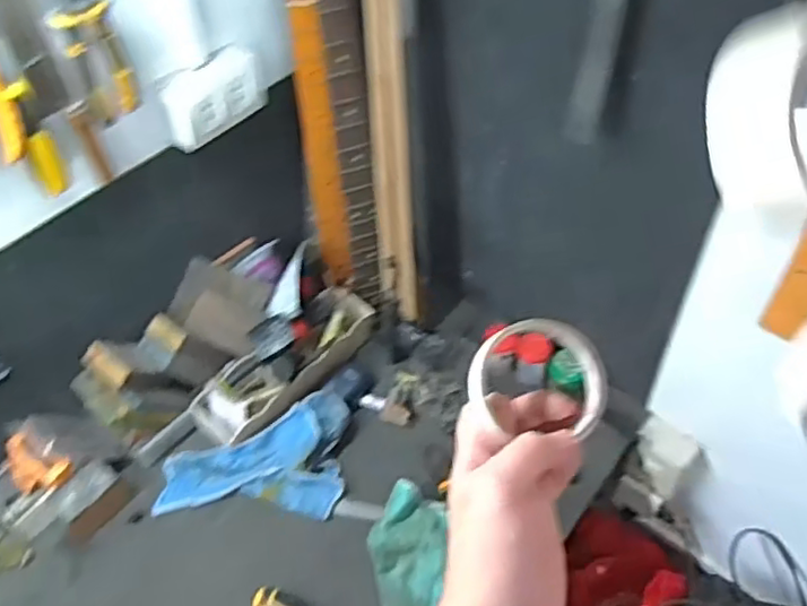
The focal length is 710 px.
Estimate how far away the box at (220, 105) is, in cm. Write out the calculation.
Endpoints: (167, 122), (260, 70)
Actual size ≈ 13.0 cm
Apparent size = √((260 − 167)² + (122 − 70)²) = 107 px
Distance = focal length × actual size ÷ apparent size = 710 × 13.0 ÷ 107 = 86.3 cm
